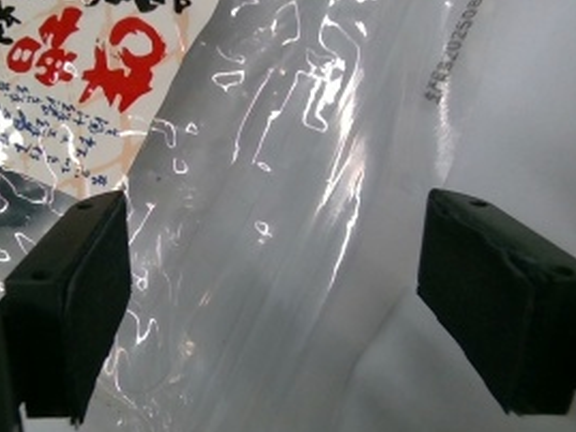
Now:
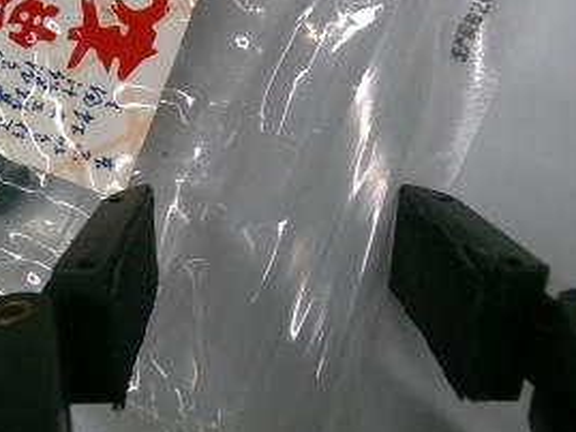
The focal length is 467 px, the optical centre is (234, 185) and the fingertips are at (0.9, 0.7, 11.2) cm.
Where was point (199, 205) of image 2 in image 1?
[179, 222]
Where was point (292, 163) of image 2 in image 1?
[263, 189]
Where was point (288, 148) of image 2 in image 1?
[259, 176]
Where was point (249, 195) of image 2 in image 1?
[224, 215]
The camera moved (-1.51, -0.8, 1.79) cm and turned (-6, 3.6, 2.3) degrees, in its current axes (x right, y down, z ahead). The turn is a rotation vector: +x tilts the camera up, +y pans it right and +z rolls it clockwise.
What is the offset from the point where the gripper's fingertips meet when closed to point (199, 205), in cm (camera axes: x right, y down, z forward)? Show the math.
In image 1: (179, 222)
Lens distortion: small
With the camera's turn undone = (179, 222) rotated by (6, -3.6, -2.3) degrees = (150, 176)
Disparity in x = 150 - 199 = -49 px
Pixels from centre = 150 - 234 = -84 px
Depth = (focal length * move right - pixels from centre * move ahead) / disparity = (467 * (-1.51) - (-84) * 1.79) / (-49) = (-705.17 - (-150.36)) / (-49) = -554.81 / (-49) = 11.3 cm
Right of the camera = (x - centre x) * depth / focal length = (199 - 234) * 11.3 / 467 = -0.8 cm
Down from the camera = (y - centre y) * depth / focal length = (205 - 185) * 11.3 / 467 = 0.5 cm
Offset = (right, down, depth) - fingertips = (-0.8, 0.5, 11.3) - (0.9, 0.7, 11.2) = (-1.7, -0.2, 0.1) cm
Between the fingers? yes
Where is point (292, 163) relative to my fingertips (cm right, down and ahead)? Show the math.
In image 1: (263, 189)
Lens distortion: small
With the camera's turn undone = (263, 189) rotated by (6, -3.6, -2.3) degrees = (233, 139)
Disparity in x = 233 - 292 = -59 px
Pixels from centre = 233 - 234 = -1 px
Depth = (focal length * move right - pixels from centre * move ahead) / disparity = (467 * (-1.51) - (-1) * 1.79) / (-59) = (-705.17 - (-1.79)) / (-59) = -703.38 / (-59) = 11.9 cm
Right of the camera = (x - centre x) * depth / focal length = (292 - 234) * 11.9 / 467 = 1.5 cm
Down from the camera = (y - centre y) * depth / focal length = (163 - 185) * 11.9 / 467 = -0.6 cm
Offset = (right, down, depth) - fingertips = (1.5, -0.6, 11.9) - (0.9, 0.7, 11.2) = (0.6, -1.3, 0.7) cm
Between the fingers? maybe
